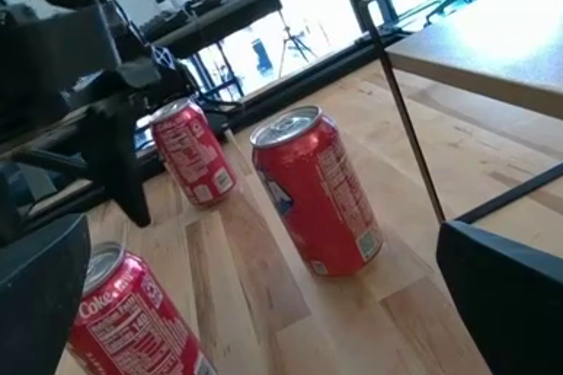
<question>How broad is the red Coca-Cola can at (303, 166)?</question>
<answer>Approx. 2.5 inches</answer>
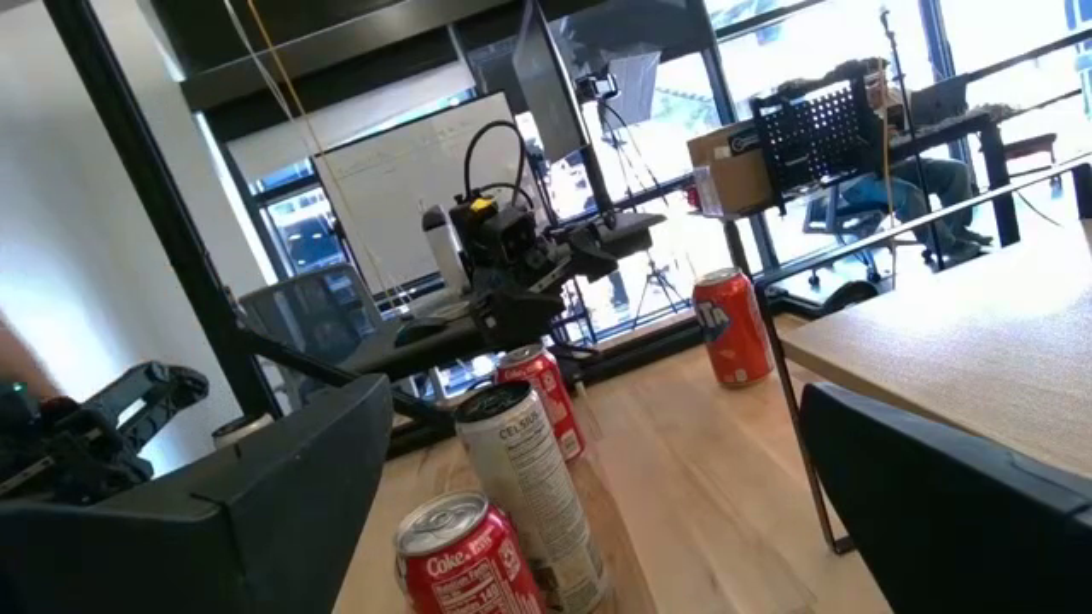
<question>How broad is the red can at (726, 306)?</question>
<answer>Approx. 2.4 inches</answer>
